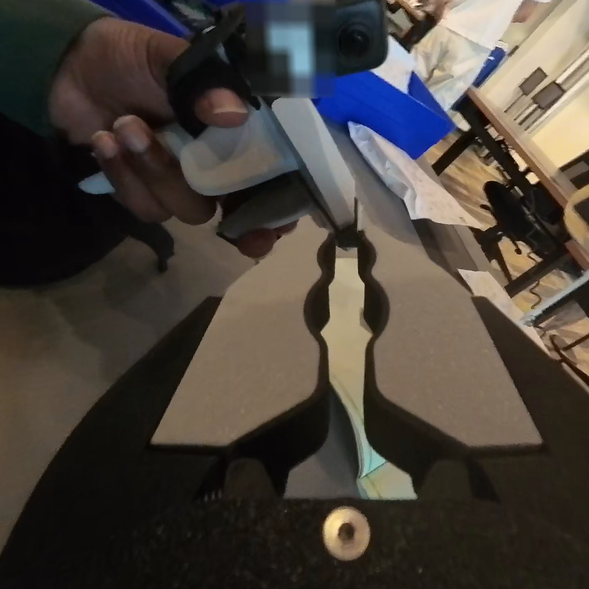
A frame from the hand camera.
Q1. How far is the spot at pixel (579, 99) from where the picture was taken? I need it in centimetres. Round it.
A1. Along the camera's viewing axis, the spot at pixel (579, 99) is 399 cm out.

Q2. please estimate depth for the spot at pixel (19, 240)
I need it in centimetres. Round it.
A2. The distance between the lens and the spot at pixel (19, 240) is 23 cm.

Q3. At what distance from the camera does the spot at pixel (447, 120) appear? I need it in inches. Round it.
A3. The z-distance from the camera to the spot at pixel (447, 120) is 27 in.

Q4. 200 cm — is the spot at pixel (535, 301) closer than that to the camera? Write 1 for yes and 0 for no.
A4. 0

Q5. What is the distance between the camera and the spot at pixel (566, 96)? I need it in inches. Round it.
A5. Seen from the camera, the spot at pixel (566, 96) lies at a depth of 159 in.

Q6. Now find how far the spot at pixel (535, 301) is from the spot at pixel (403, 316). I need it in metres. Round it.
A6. Straight-line distance, the spot at pixel (403, 316) to the spot at pixel (535, 301): 3.19 m.

